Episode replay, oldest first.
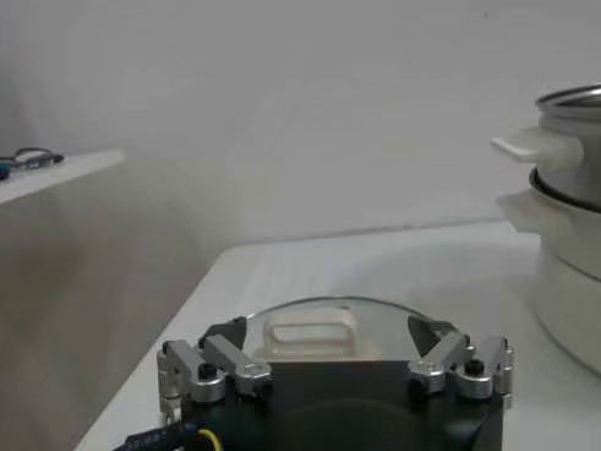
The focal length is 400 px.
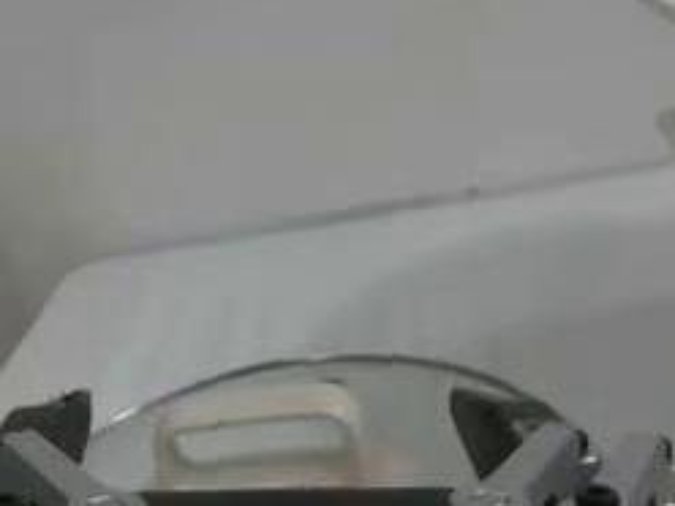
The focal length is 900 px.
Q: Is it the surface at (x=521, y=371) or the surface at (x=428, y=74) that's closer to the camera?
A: The surface at (x=521, y=371)
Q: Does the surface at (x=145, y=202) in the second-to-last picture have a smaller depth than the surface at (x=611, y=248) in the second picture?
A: Nope
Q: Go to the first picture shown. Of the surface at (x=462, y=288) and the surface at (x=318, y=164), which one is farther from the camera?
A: The surface at (x=318, y=164)
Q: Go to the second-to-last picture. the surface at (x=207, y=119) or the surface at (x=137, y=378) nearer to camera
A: The surface at (x=137, y=378)
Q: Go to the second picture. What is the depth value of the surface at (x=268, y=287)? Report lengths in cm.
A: 63.1 cm
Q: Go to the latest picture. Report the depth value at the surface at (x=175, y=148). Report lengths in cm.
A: 71.7 cm
